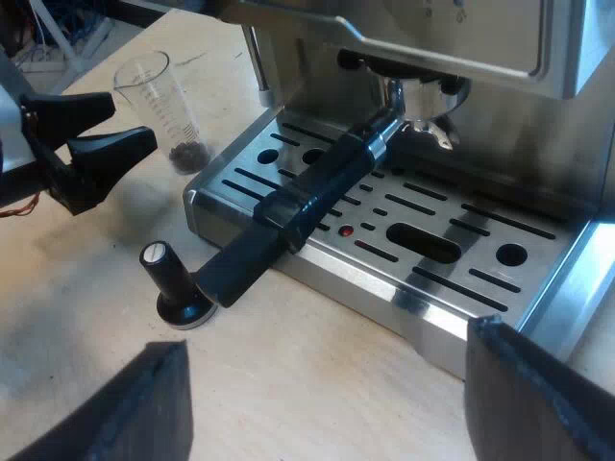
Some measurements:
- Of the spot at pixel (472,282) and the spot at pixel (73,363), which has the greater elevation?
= spot at pixel (472,282)
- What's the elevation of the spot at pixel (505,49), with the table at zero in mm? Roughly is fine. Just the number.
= 248
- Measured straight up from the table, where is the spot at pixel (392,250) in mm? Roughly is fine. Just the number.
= 56
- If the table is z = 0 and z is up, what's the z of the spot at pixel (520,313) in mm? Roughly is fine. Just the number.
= 57
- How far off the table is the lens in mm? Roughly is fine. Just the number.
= 377
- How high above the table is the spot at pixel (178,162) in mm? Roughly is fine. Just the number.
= 20
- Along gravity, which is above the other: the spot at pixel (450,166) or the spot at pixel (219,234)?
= spot at pixel (450,166)
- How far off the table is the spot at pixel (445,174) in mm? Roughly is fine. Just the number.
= 55
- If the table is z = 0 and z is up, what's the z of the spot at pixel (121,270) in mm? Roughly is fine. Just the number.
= 0
